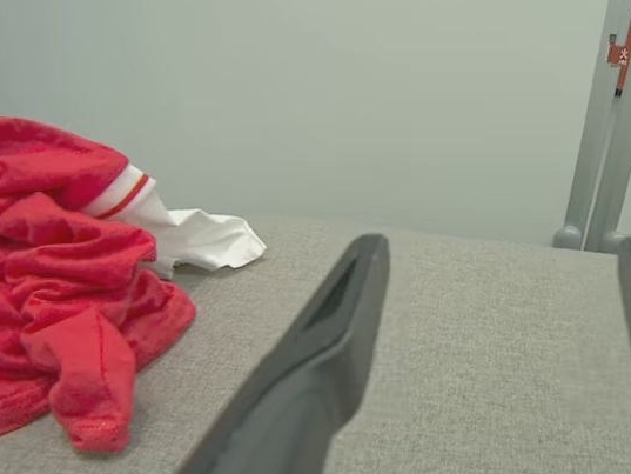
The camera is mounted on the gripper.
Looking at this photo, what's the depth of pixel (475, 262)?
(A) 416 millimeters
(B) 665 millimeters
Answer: (A)
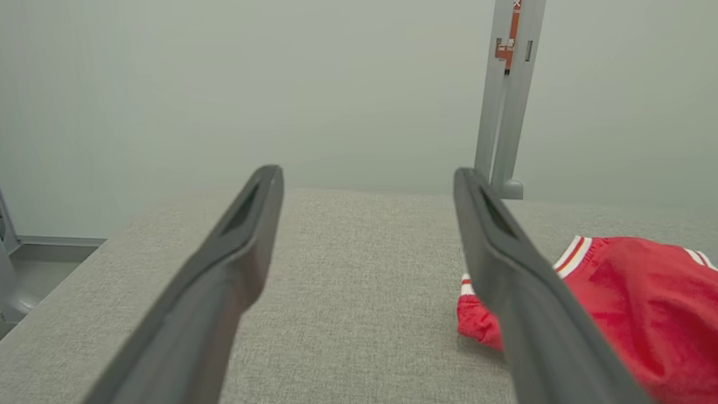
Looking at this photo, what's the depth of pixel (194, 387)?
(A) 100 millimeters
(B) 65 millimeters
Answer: (B)
